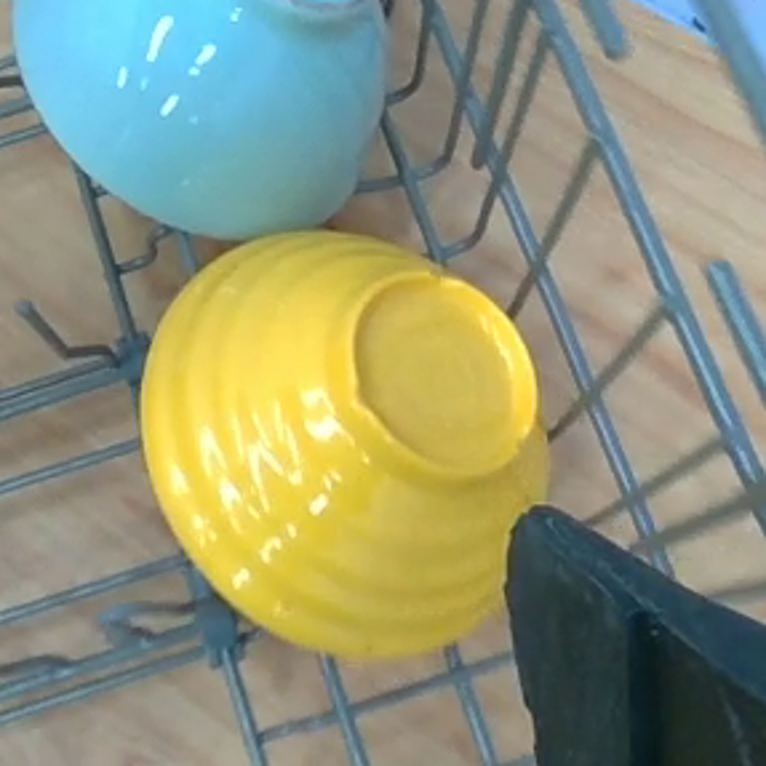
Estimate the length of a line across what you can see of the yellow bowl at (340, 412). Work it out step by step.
Actual size ≈ 10.2 cm
Edges: (262, 626), (415, 256)
Apparent size = √((415 − 262)² + (626 − 256)²) = 400 px
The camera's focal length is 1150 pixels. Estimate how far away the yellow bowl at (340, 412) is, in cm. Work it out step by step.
Depth = focal length × actual size ÷ apparent size = 1150 × 10.2 ÷ 400 = 29.3 cm
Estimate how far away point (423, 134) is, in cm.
41.5
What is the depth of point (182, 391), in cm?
29.7
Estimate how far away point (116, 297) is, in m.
0.385
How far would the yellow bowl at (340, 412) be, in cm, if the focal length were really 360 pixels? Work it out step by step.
Depth = focal length × actual size ÷ apparent size = 360 × 10.2 ÷ 400 = 9.2 cm
